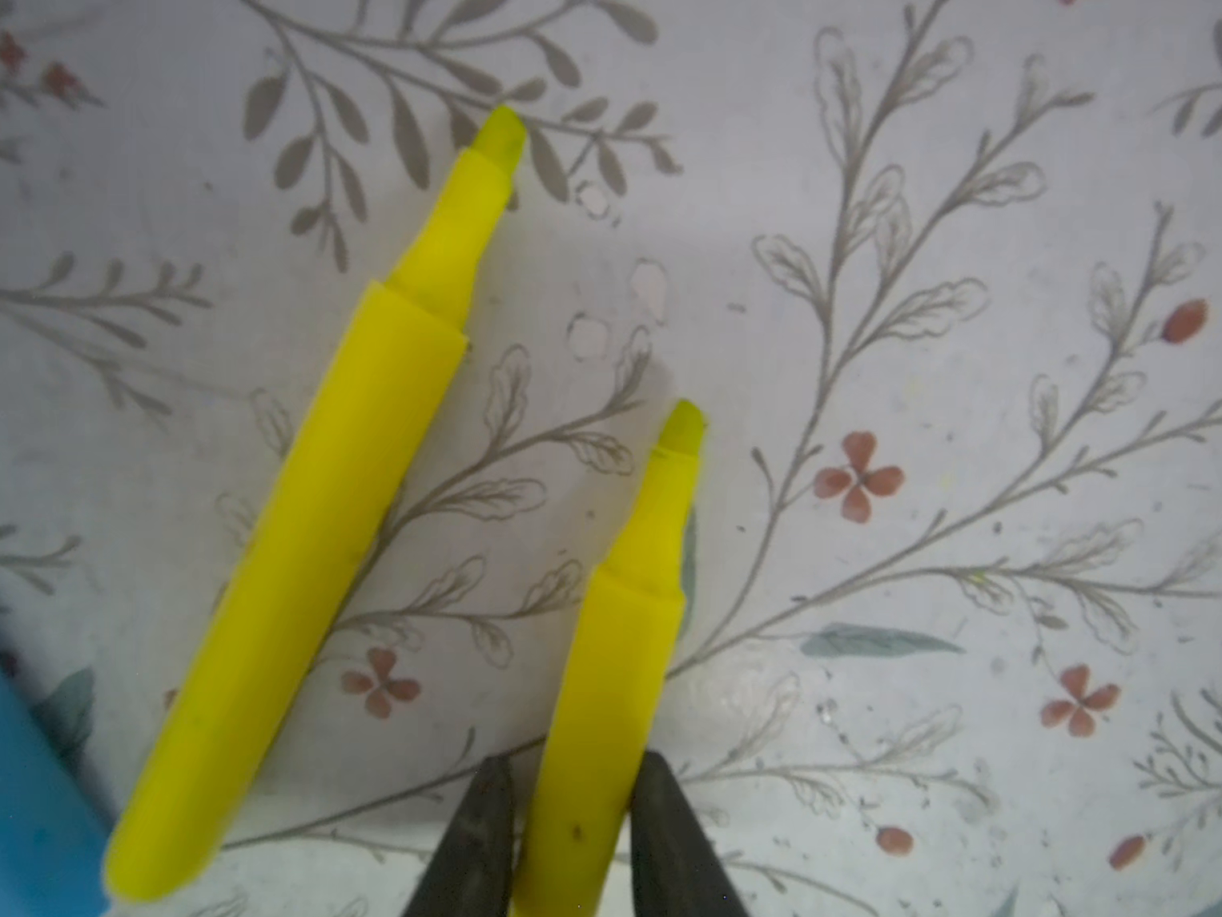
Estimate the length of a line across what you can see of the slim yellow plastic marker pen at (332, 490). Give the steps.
Real span ~ 12.0 cm
Endpoints: (135, 900), (514, 115)
Span in pixels = sqrt((514 - 135)**2 + (900 - 115)**2) = 872 px
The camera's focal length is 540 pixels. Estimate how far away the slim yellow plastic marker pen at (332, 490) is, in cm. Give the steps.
Distance = focal length * real span / span in pixels = 540 * 12.0 / 872 = 7.4 cm
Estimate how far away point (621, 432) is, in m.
0.086
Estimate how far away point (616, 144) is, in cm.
7.8
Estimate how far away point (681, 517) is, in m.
0.083
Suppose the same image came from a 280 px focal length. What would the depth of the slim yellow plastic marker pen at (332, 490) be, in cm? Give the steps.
Distance = focal length * real span / span in pixels = 280 * 12.0 / 872 = 3.9 cm
